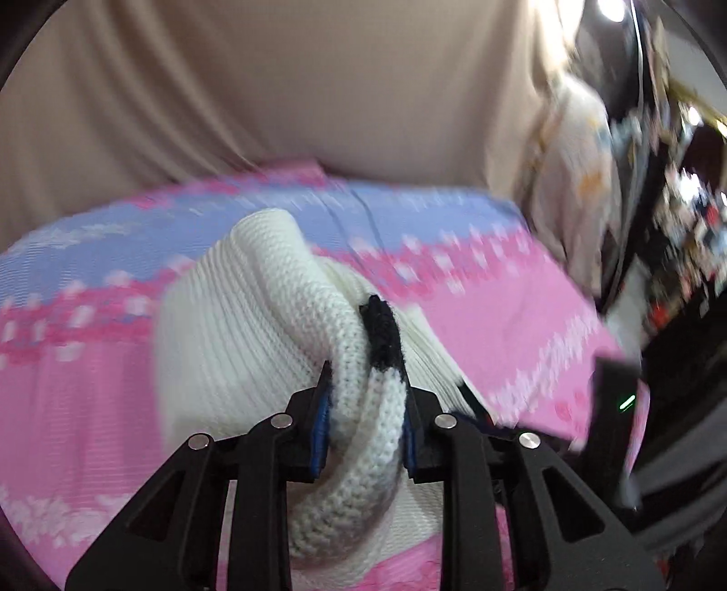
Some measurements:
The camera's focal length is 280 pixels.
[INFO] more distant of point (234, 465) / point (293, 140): point (293, 140)
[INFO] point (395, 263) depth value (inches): 18.0
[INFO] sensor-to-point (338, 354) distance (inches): 4.0
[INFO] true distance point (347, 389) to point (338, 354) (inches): 0.6
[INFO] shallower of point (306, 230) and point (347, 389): point (347, 389)
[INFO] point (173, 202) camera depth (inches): 17.6
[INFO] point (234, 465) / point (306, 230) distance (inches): 17.1
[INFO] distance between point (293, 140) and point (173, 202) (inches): 10.8
